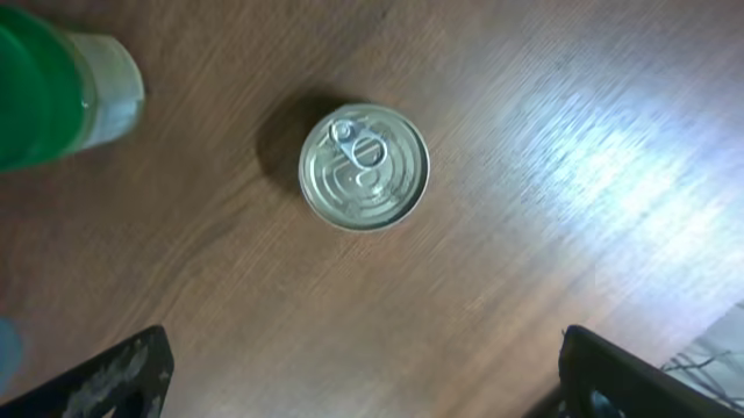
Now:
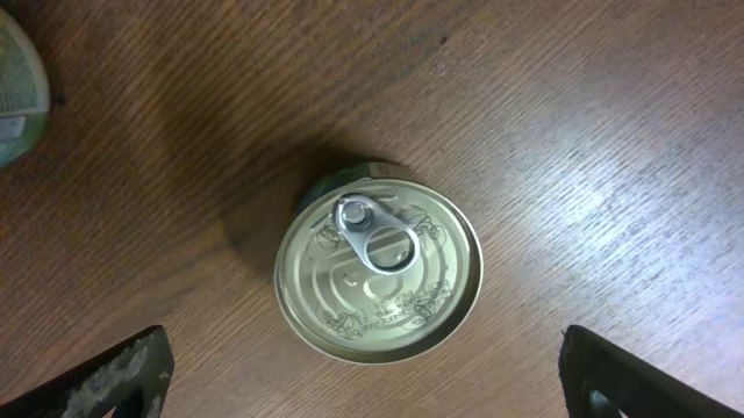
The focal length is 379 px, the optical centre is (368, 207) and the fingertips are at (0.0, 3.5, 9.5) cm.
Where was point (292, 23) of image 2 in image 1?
[286, 20]
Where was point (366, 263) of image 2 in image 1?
[354, 162]
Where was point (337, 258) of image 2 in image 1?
[337, 162]
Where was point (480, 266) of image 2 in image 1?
[426, 155]
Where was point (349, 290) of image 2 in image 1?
[347, 184]
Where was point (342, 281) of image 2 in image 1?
[342, 178]
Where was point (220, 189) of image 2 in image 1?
[255, 136]
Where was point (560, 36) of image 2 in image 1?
[460, 2]
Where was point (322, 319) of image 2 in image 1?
[332, 205]
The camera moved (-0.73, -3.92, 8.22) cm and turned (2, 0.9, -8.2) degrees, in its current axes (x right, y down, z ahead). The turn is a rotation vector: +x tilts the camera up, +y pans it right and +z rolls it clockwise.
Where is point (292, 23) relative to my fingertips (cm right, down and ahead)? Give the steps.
In image 1: (286, 20)
Lens distortion: small
With the camera's turn undone = (286, 20) rotated by (-2, -0.9, 8.2) degrees = (307, 26)
Shift in x = 307 - 292 = 15 px
Pixels from centre = 307 - 368 = -61 px
Depth = (focal length * move right - pixels from centre * move ahead) / shift = (379 * (-0.73) - (-61) * 8.22) / 15 = (-276.67 - (-501.42)) / 15 = 224.75 / 15 = 15.0 cm
Right of the camera = (x - centre x) * depth / focal length = (292 - 368) * 15.0 / 379 = -3.0 cm
Down from the camera = (y - centre y) * depth / focal length = (23 - 207) * 15.0 / 379 = -7.3 cm
From the fingertips = (right, down, depth) - fingertips = (-3.0, -7.3, 15.0) - (0.0, 3.5, 9.5) = (-3.0, -10.8, 5.5) cm
Between the fingers? no
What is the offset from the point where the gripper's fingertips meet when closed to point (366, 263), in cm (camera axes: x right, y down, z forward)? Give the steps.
In image 1: (354, 162)
Lens distortion: small
With the camera's turn undone = (354, 162) rotated by (-2, -0.9, 8.2) degrees = (354, 173)
Shift in y = 173 - 263 = -90 px
Pixels from centre = 173 - 207 = -34 px
Depth = (focal length * move down - pixels from centre * move ahead) / shift = (379 * (-3.92) - (-34) * 8.22) / (-90) = (-1485.68 - (-279.48)) / (-90) = -1206.2 / (-90) = 13.4 cm
Right of the camera = (x - centre x) * depth / focal length = (366 - 368) * 13.4 / 379 = -0.1 cm
Down from the camera = (y - centre y) * depth / focal length = (263 - 207) * 13.4 / 379 = 2.0 cm
From the fingertips = (right, down, depth) - fingertips = (-0.1, 2.0, 13.4) - (0.0, 3.5, 9.5) = (-0.1, -1.5, 3.9) cm
Between the fingers? no
